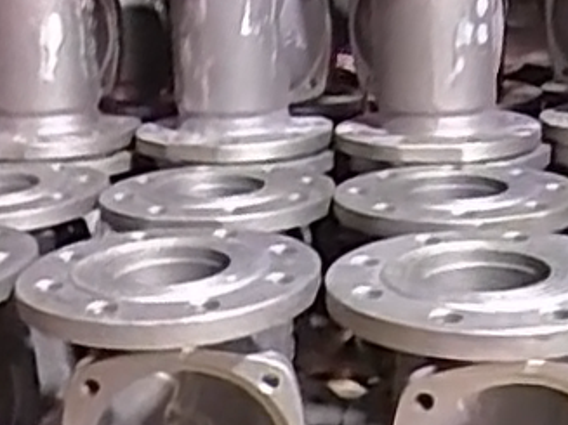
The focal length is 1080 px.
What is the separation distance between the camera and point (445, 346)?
587 millimetres

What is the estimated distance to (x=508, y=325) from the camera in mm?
585

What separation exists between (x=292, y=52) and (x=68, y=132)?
23.0 cm

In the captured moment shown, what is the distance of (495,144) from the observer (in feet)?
3.180

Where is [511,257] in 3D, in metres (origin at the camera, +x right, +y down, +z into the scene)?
(0.144, 0.028, 0.685)

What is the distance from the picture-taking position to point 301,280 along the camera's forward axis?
682mm

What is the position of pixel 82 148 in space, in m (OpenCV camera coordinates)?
(-0.196, -0.063, 1.052)

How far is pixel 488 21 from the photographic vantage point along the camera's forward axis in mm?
953

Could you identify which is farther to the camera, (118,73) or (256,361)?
(118,73)

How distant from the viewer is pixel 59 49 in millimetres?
1025

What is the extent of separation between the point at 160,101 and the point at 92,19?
0.167m

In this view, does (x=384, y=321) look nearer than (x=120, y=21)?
Yes

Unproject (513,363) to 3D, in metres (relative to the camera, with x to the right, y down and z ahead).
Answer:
(0.127, 0.083, 0.600)

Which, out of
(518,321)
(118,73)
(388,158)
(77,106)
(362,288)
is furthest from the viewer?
(118,73)

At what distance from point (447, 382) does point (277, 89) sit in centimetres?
50.3

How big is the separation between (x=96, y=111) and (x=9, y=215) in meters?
0.244

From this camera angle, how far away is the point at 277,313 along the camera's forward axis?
0.643m

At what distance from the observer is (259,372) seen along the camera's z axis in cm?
65.9

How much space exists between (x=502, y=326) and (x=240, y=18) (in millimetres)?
491

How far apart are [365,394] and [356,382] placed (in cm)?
6.1

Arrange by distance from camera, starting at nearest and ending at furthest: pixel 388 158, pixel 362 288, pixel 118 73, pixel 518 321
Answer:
pixel 518 321
pixel 362 288
pixel 388 158
pixel 118 73

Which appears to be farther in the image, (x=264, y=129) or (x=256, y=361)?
(x=264, y=129)

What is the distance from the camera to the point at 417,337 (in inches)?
23.22
